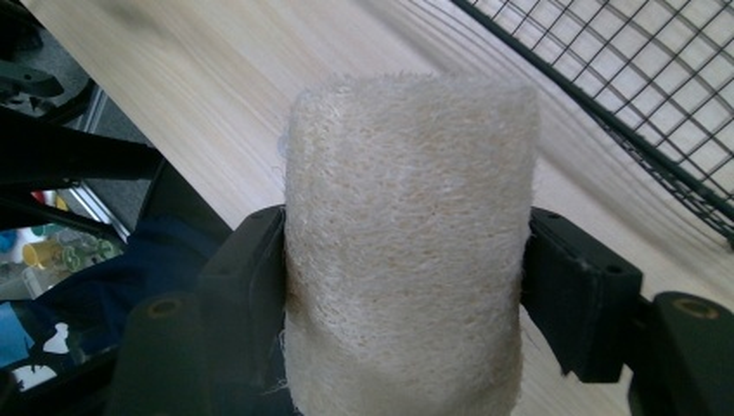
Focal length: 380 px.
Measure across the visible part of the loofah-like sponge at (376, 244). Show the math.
Physical size ~ 5.1 cm
Edges: (287, 244), (522, 246)
Size in pixels = sqrt((522 - 287)**2 + (246 - 244)**2) = 235 px
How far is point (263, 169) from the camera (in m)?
0.270
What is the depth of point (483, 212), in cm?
7.3
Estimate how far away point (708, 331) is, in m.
0.059
